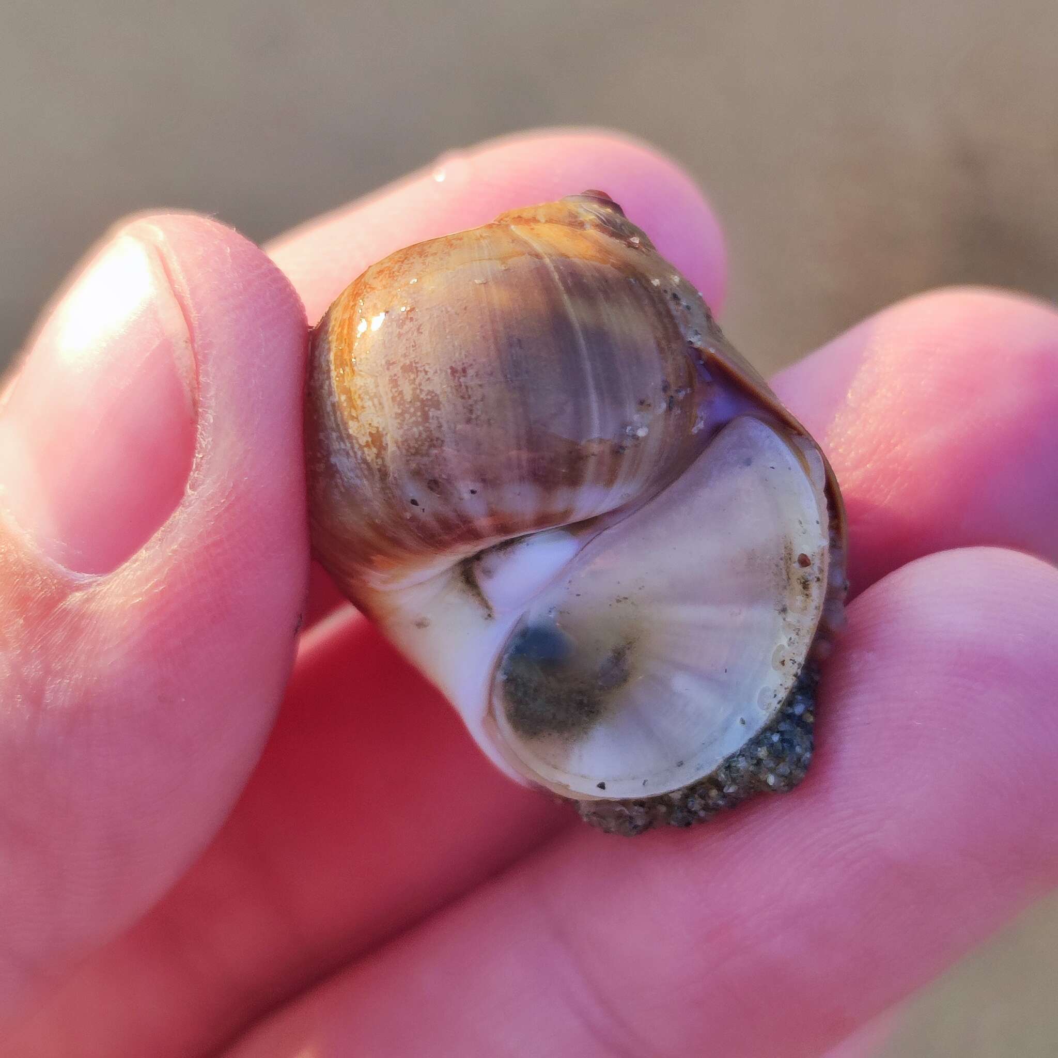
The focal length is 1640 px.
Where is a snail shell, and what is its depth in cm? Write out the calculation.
Location: (577, 514)
Endpoints: (407, 250), (757, 789)
Apparent size = sqrt((757 - 407)^2 + (789 - 250)^2) = 643 px
Physical size ≈ 3.3 cm
Depth = focal length * physical size / apparent size = 1640 * 3.3 / 643 = 8.4 cm
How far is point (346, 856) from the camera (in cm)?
10.2
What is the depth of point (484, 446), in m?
0.077
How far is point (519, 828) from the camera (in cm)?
10.2
